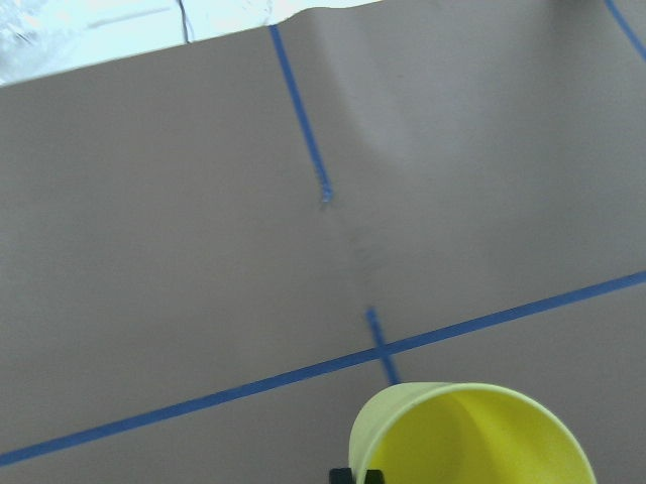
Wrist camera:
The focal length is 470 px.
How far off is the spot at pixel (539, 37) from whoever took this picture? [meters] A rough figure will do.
~0.53 m
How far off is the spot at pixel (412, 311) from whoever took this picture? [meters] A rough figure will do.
~0.44 m
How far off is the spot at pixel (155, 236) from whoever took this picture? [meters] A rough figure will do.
~0.50 m
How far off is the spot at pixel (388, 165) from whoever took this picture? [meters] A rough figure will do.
~0.49 m
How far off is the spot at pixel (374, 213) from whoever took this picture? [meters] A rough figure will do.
~0.48 m
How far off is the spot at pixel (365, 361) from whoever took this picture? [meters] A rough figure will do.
~0.43 m
